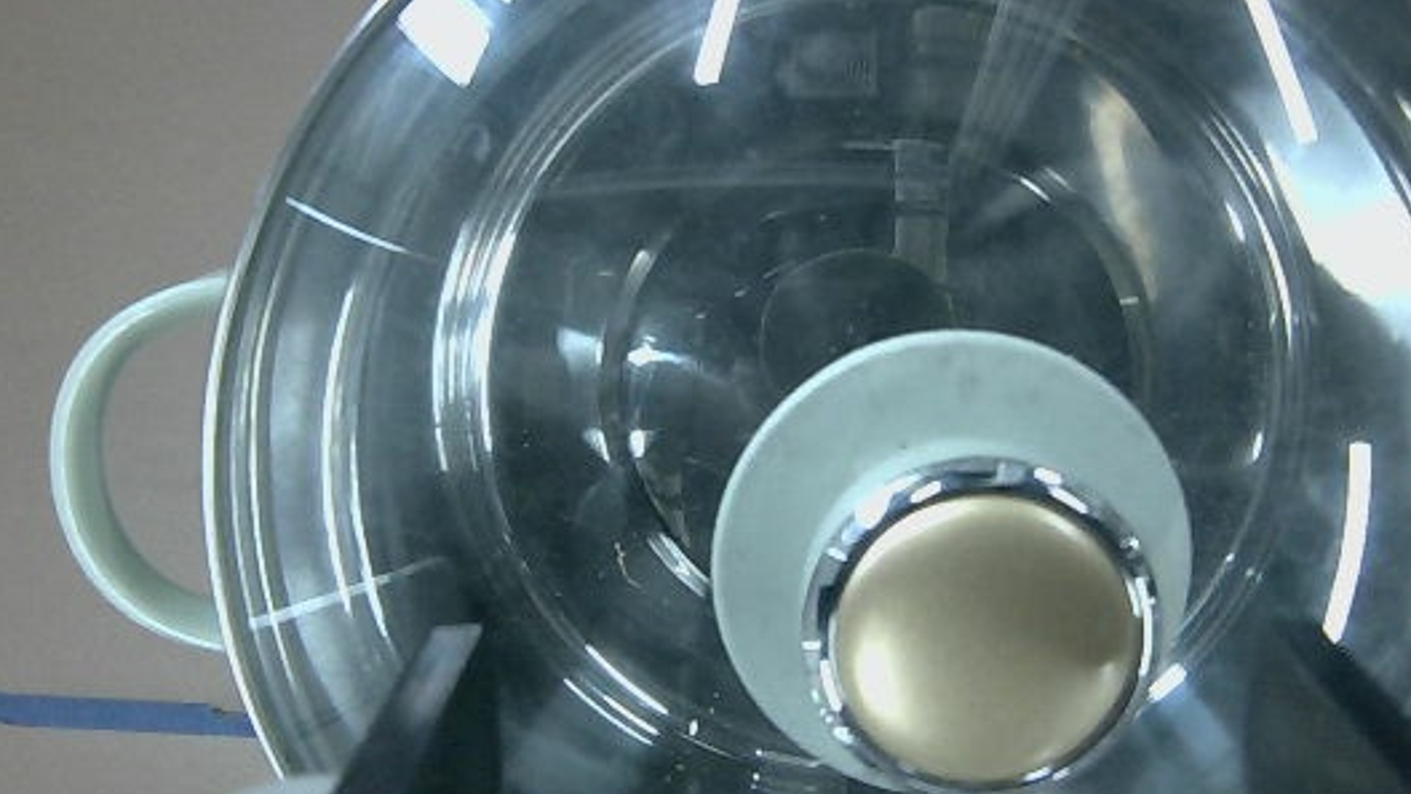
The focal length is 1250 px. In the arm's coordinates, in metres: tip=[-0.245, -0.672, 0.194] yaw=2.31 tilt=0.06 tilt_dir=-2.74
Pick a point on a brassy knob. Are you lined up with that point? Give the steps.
Brassy knob: pixel (984, 642)
Where the gripper would land: (868, 659)
Gap right in the picture: about 0.013 m
Gap up in the picture: about 0.004 m
Picture right, in the arm's axes = (cos(yaw), sin(yaw)) = (cos(2.31), sin(2.31)) = (-0.674, 0.739)
Picture up, in the arm's axes = (-sin(yaw), cos(yaw)) = (-0.739, -0.674)
Move = gap right * picture right + gap up * picture up = 0.013 * (-0.674, 0.739) + 0.004 * (-0.739, -0.674) = (-0.012, 0.007) m
Target = tip + move = (-0.245, -0.672) + (-0.012, 0.007) = (-0.257, -0.665) m
Length of the move = sqrt((-0.012)^2 + 0.007^2) = 0.014 m
Lined up (within 0.02 m)? 0.014 < 0.02, so yes
